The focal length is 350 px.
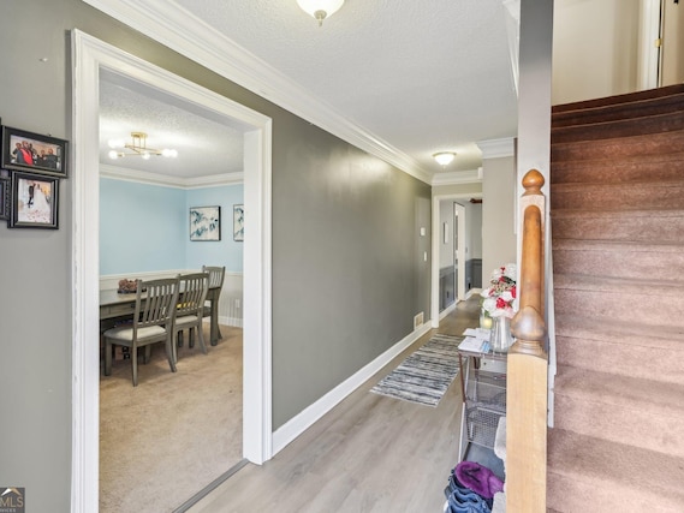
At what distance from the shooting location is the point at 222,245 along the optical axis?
5.80 metres

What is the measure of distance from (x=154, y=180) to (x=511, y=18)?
544cm

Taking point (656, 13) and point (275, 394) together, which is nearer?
point (275, 394)

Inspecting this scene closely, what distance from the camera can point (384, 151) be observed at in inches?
151

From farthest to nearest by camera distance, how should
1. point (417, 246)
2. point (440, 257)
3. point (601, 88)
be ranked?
point (440, 257) > point (417, 246) > point (601, 88)

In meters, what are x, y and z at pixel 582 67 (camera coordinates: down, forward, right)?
(-2.02, 3.79, 2.57)

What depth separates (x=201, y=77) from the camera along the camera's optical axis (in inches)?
69.9

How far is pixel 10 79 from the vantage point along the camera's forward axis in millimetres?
1089

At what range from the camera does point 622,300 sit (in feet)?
5.55

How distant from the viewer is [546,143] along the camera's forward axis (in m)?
1.25

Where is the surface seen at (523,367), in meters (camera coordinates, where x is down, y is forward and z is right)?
(0.29, 0.92, 0.47)

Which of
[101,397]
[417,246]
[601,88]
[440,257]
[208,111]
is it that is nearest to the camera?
[208,111]

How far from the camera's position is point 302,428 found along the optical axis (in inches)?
102

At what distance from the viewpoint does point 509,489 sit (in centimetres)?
98

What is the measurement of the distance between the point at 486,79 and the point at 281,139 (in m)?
1.41

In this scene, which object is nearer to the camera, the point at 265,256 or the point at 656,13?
the point at 265,256

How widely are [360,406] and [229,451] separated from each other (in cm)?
115

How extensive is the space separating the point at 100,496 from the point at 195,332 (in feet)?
10.9

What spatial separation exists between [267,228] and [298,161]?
63 centimetres

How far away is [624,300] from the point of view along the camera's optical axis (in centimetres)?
169

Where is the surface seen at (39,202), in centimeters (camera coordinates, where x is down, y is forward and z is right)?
(-18, 116, -103)

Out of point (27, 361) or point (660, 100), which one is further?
point (660, 100)

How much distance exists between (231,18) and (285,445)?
2555 millimetres
